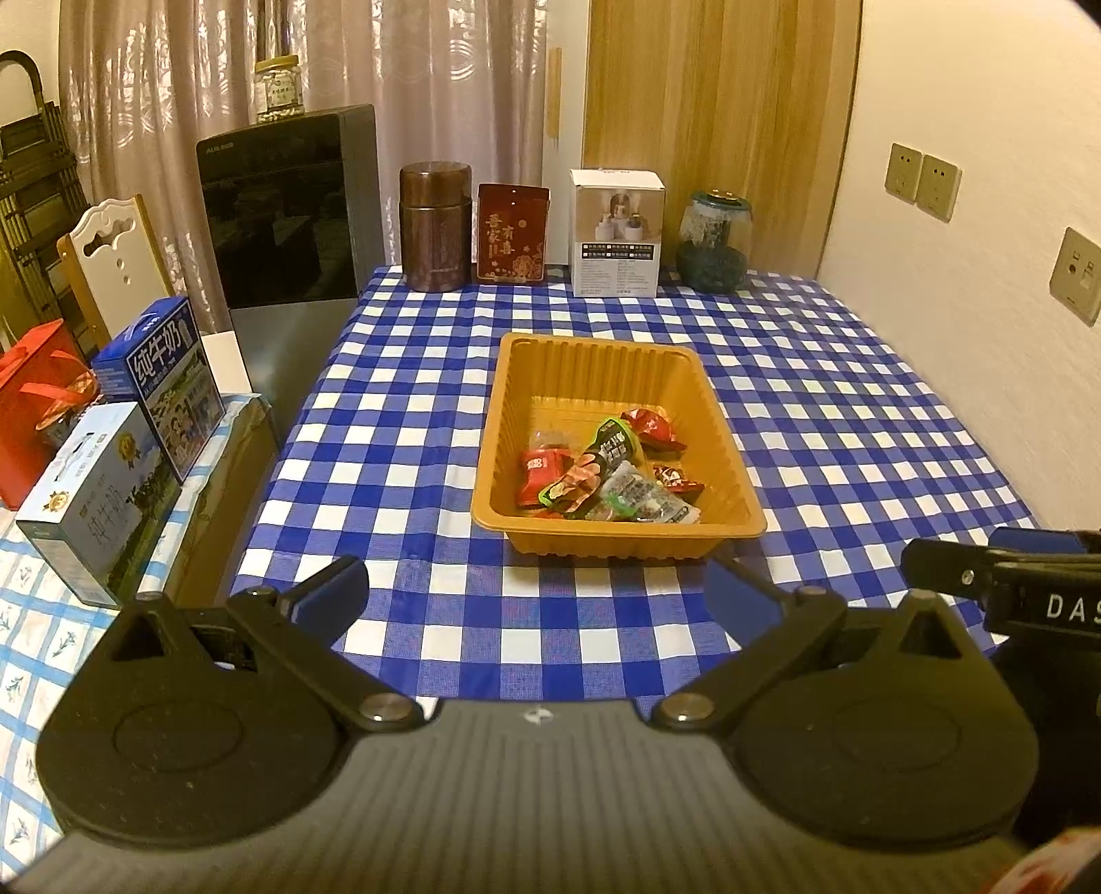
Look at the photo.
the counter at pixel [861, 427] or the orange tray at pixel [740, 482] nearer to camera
The orange tray
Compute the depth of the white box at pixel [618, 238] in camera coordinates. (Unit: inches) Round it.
28 inches
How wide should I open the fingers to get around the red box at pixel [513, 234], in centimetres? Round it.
10 centimetres
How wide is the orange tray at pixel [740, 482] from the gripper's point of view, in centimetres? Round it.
21 centimetres
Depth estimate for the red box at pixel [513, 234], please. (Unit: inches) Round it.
29 inches
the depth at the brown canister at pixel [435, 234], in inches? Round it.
28 inches
